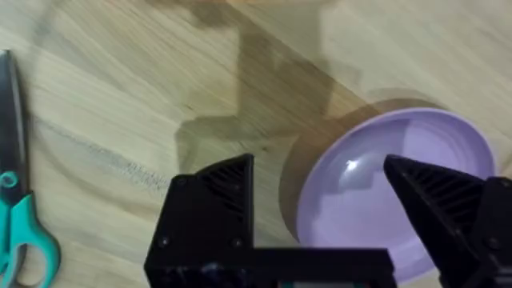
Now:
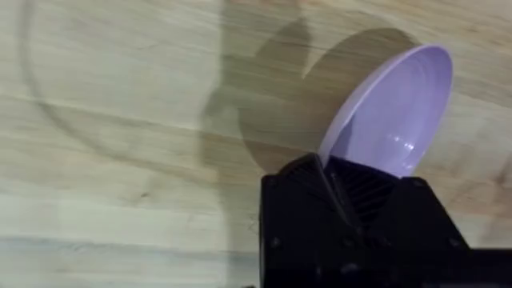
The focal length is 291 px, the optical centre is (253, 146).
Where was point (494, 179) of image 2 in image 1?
out of view
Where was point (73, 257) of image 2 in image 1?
[151, 194]
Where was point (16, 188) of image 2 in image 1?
[137, 87]
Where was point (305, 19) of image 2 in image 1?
out of view
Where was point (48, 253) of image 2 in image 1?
[127, 179]
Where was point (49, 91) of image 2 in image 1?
out of view
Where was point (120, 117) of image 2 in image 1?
[290, 46]
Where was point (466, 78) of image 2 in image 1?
out of view
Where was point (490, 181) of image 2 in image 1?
out of view
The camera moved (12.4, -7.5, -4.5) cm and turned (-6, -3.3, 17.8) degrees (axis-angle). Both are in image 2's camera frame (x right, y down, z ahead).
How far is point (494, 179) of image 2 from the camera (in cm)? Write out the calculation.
Same point in image 1: out of view, so can't triangulate
Estimated depth ≈ 35.3 cm
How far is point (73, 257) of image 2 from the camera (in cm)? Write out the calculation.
Same point in image 1: (151, 194)
Lens distortion: small
Corrected for the turn = (151, 194) rotated by (6, 3.3, -17.8) degrees = (185, 188)
Disparity in x = 185 - 73 = 112 px
Pixels from centre = 185 - 253 = -68 px
Depth = (focal length * move right - pixels from centre * move ahead) / disparity = (291 * 12.4 - (-68) * (-4.5)) / 112 = (3608.4 - 306) / 112 = 3302.4 / 112 = 29.5 cm
